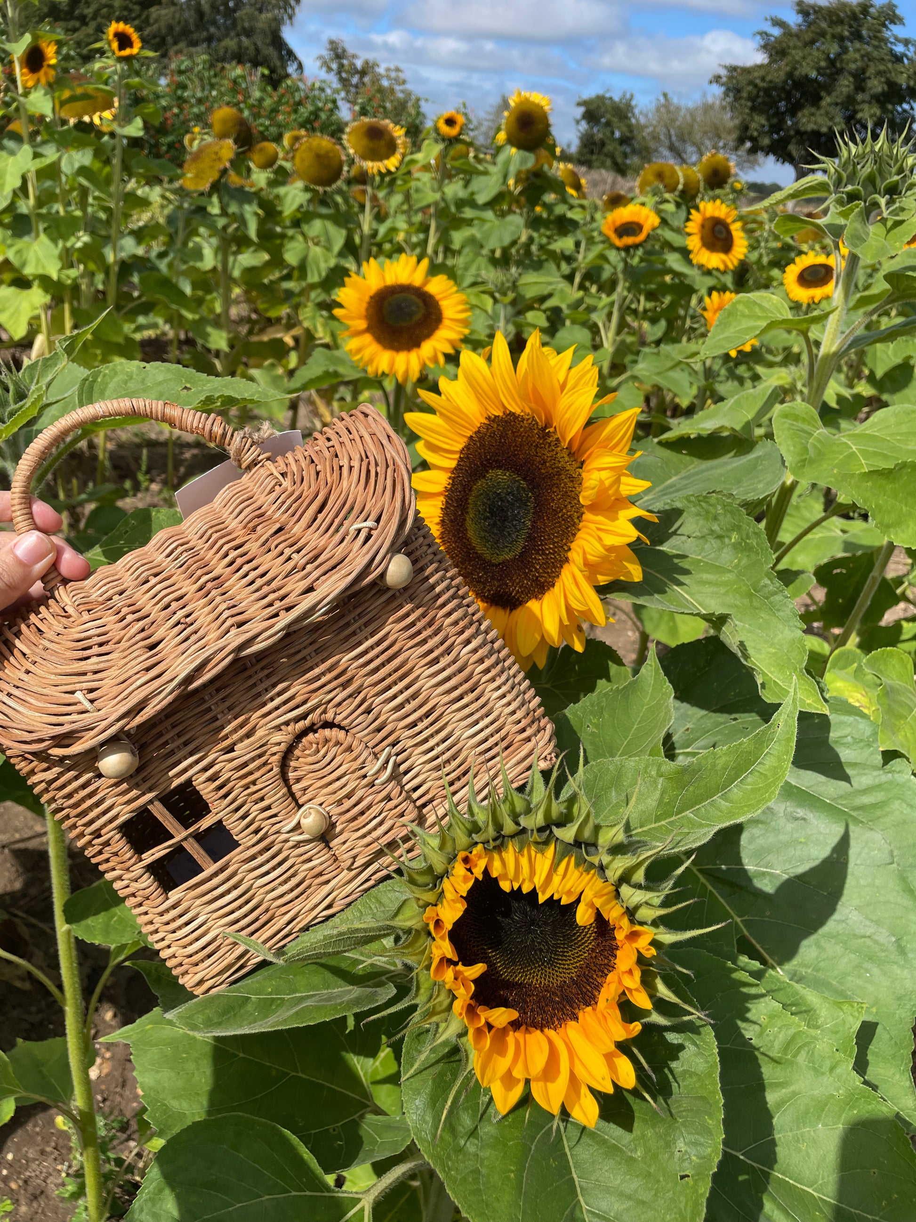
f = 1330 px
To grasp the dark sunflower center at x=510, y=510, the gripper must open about 10.8 centimetres.
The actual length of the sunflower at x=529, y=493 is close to 17.7 centimetres.
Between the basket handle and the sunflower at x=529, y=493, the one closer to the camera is the basket handle.
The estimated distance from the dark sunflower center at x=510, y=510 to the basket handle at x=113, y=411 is 22.7 centimetres.
